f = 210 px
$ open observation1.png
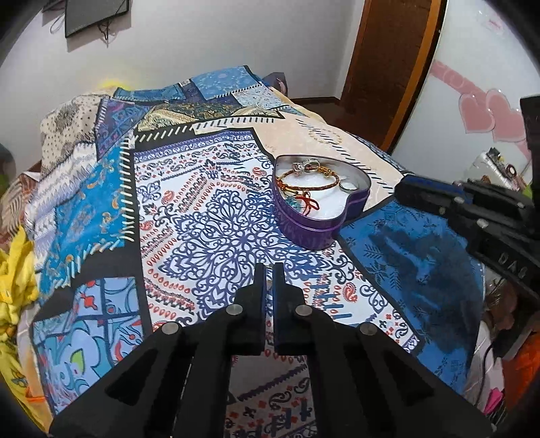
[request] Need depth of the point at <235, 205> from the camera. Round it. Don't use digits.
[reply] twenty centimetres
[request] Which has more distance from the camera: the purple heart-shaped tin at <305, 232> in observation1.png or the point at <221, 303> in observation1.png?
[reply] the purple heart-shaped tin at <305, 232> in observation1.png
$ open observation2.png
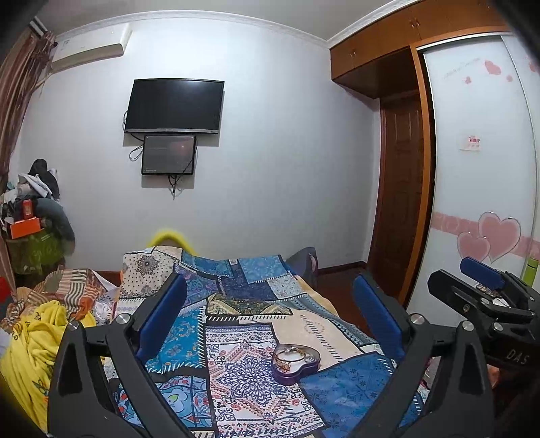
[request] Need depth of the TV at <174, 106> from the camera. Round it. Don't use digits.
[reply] one hundred twenty-three centimetres
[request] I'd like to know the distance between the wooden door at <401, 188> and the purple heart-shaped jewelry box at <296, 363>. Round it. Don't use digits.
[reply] one hundred ninety-nine centimetres
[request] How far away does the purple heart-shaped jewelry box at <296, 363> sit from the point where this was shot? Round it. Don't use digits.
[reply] thirty-four centimetres
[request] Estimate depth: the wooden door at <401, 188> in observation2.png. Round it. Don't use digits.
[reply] one hundred seventy-six centimetres
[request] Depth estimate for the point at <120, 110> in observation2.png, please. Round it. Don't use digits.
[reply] one hundred thirteen centimetres
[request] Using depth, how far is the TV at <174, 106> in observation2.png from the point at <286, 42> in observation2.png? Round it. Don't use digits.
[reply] one hundred twenty-six centimetres
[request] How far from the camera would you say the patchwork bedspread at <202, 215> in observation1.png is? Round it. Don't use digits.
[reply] nineteen centimetres
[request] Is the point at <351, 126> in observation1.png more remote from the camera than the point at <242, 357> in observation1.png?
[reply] yep
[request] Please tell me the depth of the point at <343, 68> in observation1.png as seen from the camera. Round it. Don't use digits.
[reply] one hundred sixty-two centimetres
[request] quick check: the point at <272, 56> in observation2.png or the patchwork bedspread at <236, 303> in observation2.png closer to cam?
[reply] the patchwork bedspread at <236, 303> in observation2.png
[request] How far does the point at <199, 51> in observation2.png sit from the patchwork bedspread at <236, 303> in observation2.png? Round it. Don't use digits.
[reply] one hundred eighty-four centimetres
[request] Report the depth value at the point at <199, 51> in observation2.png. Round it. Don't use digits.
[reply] one hundred twenty-four centimetres
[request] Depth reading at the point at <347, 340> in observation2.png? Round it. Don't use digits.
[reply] forty-two centimetres
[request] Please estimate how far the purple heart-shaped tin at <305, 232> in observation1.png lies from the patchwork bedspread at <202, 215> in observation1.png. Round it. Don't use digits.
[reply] ten centimetres
